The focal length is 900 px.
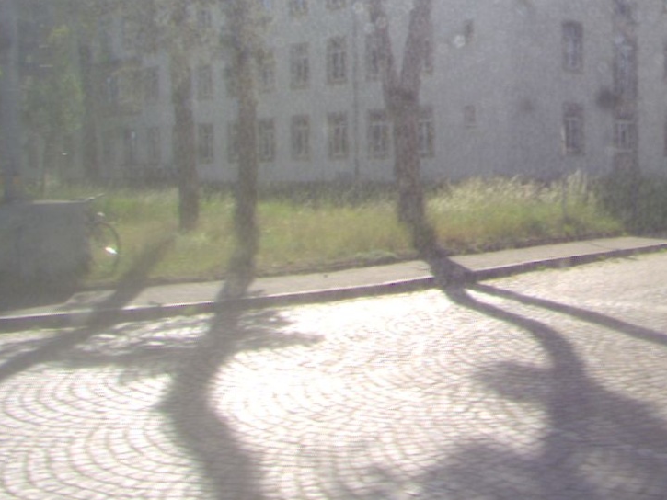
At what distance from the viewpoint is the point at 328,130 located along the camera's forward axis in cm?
4524

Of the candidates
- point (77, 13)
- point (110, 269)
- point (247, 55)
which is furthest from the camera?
point (77, 13)

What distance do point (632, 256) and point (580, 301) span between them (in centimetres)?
560

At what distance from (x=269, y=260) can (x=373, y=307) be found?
380 cm

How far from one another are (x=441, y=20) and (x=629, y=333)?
32.3 metres

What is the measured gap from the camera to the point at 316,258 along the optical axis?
14.1 metres

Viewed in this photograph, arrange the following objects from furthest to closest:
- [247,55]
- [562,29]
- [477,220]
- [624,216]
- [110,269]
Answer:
[562,29], [624,216], [477,220], [247,55], [110,269]

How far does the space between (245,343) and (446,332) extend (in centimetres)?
177

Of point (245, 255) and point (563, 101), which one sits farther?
point (563, 101)

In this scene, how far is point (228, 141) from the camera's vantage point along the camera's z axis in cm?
5232

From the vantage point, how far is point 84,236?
1334 cm

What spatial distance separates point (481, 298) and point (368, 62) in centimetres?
3287

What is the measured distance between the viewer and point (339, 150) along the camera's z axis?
147 feet

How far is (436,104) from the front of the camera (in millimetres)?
39231

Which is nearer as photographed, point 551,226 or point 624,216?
point 551,226

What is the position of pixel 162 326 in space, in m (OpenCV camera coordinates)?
(-1.69, 0.74, 10.03)

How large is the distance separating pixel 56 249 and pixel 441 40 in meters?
28.3

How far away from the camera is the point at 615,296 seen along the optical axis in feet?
34.9

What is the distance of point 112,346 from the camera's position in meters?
8.62

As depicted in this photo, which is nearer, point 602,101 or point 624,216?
point 624,216

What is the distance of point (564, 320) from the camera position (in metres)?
8.81

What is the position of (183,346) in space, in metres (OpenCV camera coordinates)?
(-1.23, 0.79, 8.35)

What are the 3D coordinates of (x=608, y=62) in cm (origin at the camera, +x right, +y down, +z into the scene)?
(1253, -832, 3973)
